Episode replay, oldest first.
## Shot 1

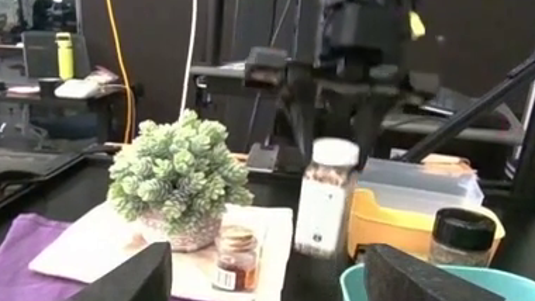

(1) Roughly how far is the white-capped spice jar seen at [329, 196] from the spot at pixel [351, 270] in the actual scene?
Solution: 0.11 m
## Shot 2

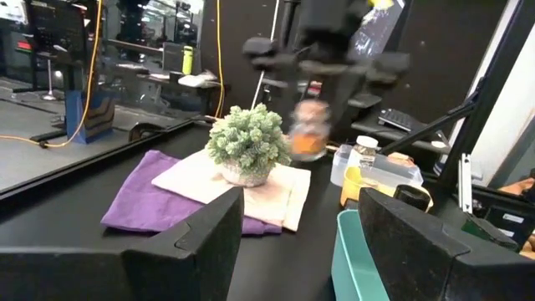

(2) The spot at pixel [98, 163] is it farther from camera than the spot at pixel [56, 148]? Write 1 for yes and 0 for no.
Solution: 0
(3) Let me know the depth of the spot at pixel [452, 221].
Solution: 0.55 m
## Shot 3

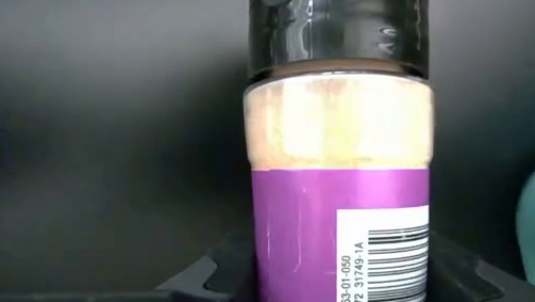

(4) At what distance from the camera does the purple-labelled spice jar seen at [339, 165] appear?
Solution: 0.07 m
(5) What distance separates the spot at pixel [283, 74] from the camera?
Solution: 0.08 m
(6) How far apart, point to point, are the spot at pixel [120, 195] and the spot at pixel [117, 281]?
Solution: 0.04 m
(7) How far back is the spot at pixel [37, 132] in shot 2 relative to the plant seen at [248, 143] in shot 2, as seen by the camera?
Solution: 2.29 m
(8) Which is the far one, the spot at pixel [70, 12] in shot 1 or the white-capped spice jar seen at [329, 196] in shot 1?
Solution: The spot at pixel [70, 12] in shot 1
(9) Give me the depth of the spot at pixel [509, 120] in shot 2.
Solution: 1.46 m
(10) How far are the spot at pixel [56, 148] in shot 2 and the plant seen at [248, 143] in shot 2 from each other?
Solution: 2.81 m
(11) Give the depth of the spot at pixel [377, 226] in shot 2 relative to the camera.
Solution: 0.09 m
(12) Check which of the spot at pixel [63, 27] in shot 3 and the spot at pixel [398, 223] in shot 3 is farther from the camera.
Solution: The spot at pixel [63, 27] in shot 3
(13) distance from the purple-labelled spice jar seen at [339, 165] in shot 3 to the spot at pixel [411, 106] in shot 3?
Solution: 0.02 m
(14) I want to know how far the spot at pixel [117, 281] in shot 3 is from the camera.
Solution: 0.15 m
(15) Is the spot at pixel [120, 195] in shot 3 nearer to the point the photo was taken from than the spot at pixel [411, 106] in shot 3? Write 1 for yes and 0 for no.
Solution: 0
